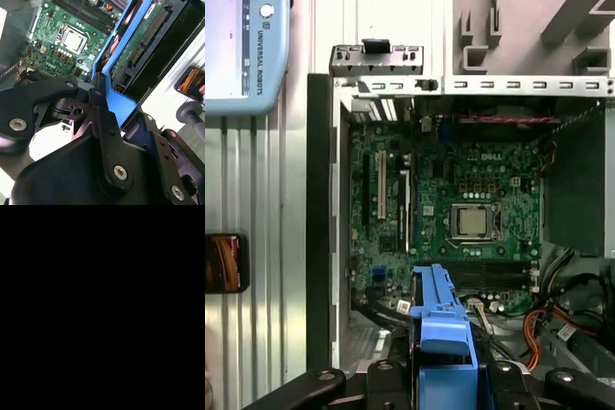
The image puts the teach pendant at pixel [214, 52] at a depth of 42.7 cm.
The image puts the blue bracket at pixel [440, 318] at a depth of 13.0 cm.
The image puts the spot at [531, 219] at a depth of 43.0 cm.
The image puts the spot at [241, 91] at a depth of 42.3 cm.
